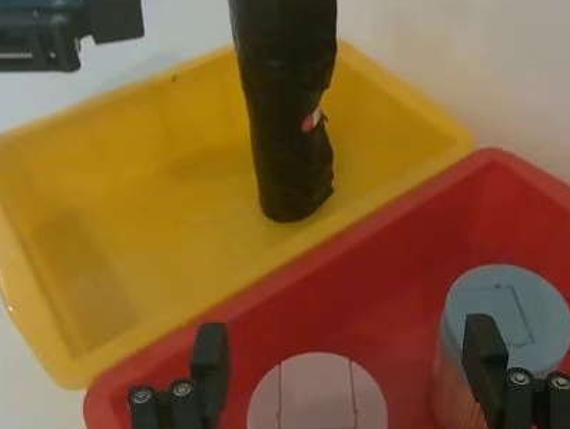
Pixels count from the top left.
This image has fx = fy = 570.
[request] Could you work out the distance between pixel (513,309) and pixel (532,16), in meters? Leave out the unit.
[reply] 0.188
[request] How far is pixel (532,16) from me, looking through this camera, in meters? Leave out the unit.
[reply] 0.320
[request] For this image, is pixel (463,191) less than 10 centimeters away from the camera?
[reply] No.
